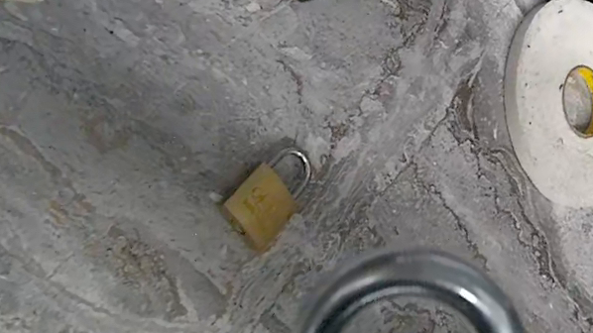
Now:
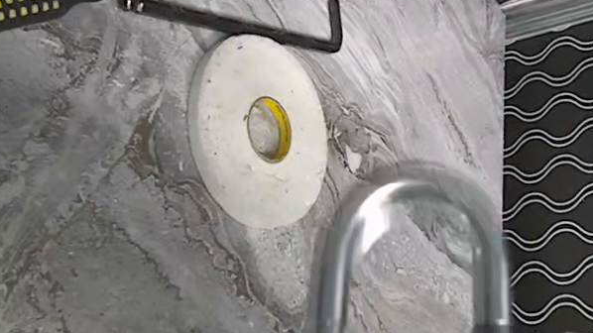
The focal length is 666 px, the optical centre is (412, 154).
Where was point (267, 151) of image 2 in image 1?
[579, 124]
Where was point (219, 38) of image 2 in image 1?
[540, 0]
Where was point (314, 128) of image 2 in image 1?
out of view
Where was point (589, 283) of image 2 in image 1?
out of view
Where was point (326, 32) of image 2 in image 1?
out of view
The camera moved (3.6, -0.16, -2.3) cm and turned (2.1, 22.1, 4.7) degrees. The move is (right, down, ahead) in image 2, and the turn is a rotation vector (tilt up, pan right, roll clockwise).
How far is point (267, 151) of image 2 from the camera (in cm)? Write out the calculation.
In image 1: (579, 124)
Lens distortion: small
With the camera's turn undone = (579, 124) rotated by (-2.1, -22.1, -4.7) degrees = (316, 146)
Disparity in x = 316 - 267 = 49 px
Pixels from centre = 316 - 412 = -96 px
Depth = (focal length * move right - pixels from centre * move ahead) / disparity = (666 * 3.6 - (-96) * (-2.3)) / 49 = (2397.6 - 220.8) / 49 = 2176.8 / 49 = 44.4 cm
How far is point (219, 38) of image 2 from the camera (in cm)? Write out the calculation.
In image 1: (540, 0)
Lens distortion: small, but non-square pixels can throw off triangulation
Depth by eye: about 41.9 cm
